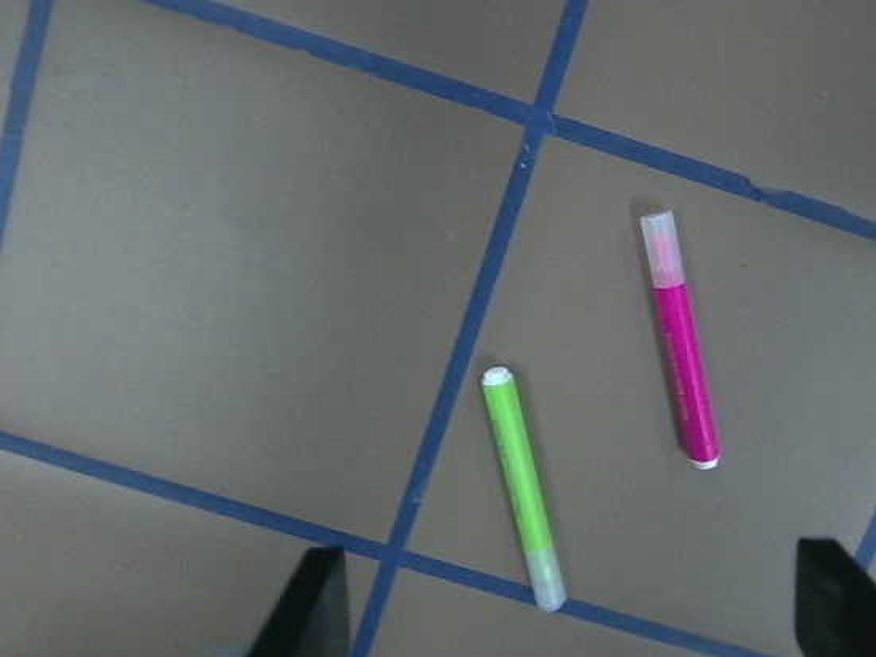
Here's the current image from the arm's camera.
If the magenta-pink marker pen at [693, 412] shifted slightly right in the frame, would the horizontal distance between the magenta-pink marker pen at [693, 412] and the green marker pen at [500, 384] shrink?
Answer:
No
Which of the green marker pen at [500, 384] or the magenta-pink marker pen at [693, 412] does not have the other one to its left, from the camera's view?
Answer:
The green marker pen
